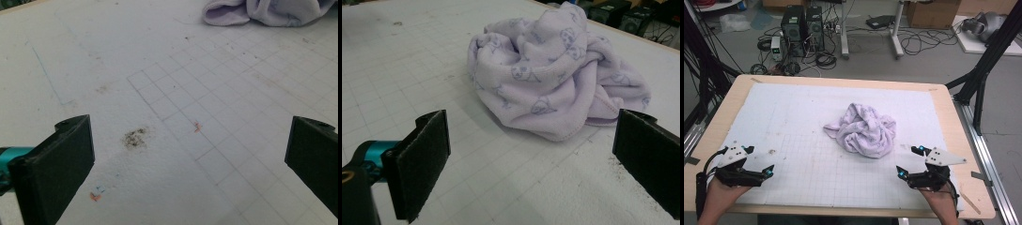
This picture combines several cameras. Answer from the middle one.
### teleop here, will the towel at (546, 70) fit between the pads at 0.1 m open? Write 1 for yes and 0 for no.
0

### Tell me how far into the scene the towel at (546, 70) sits, measured from the camera. (in meters)
From the lens, the towel at (546, 70) is about 0.176 m away.

